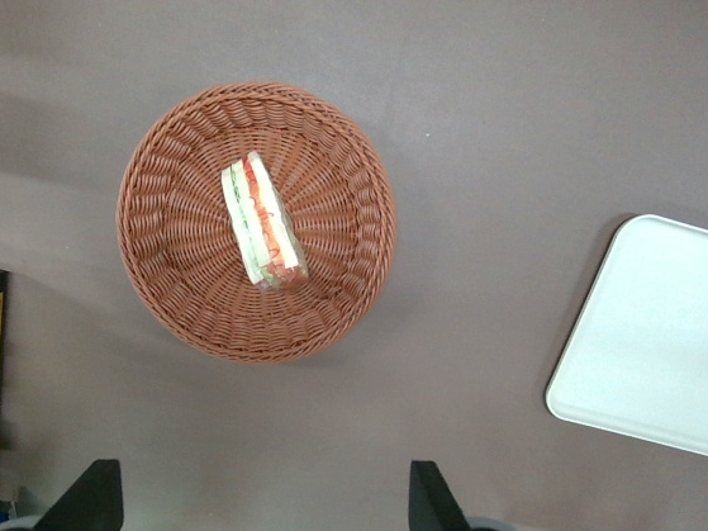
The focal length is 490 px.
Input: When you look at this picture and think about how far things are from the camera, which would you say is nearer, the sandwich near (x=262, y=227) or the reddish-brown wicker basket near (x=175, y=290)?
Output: Going with the sandwich.
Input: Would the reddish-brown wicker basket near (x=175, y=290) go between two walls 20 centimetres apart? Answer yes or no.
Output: no
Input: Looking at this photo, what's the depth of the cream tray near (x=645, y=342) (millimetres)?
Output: 600 millimetres or so.
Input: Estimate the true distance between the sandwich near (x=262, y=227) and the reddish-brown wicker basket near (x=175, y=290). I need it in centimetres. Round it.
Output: It comes to 15 centimetres.
